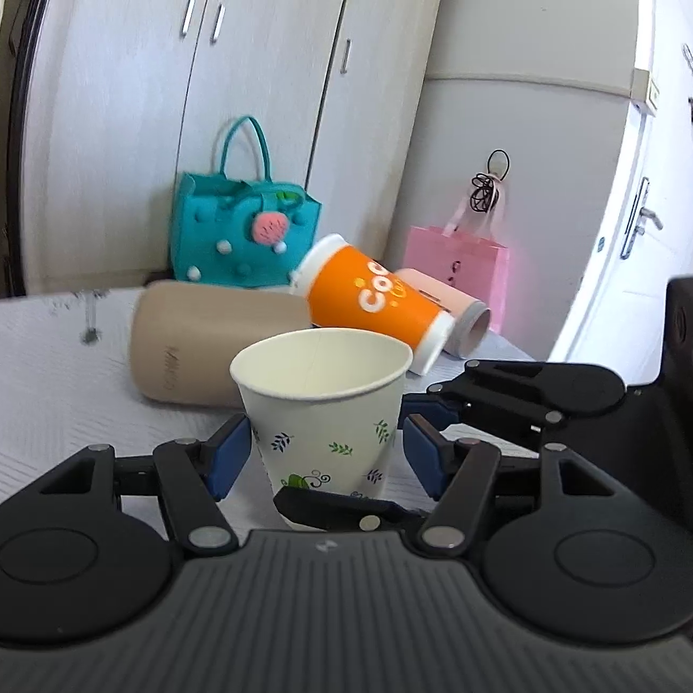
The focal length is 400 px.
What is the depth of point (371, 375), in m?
0.169
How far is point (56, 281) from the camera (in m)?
0.728
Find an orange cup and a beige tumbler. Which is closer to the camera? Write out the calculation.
Orange cup: at (346, 289), depth ≈ 33.1 cm
Beige tumbler: at (190, 330), depth ≈ 20.6 cm
Depths: 20.6 < 33.1
Closer: beige tumbler
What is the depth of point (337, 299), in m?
0.334
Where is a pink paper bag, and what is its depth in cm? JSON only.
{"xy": [465, 260], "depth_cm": 92.9}
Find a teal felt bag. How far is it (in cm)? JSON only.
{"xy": [246, 234], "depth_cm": 74.6}
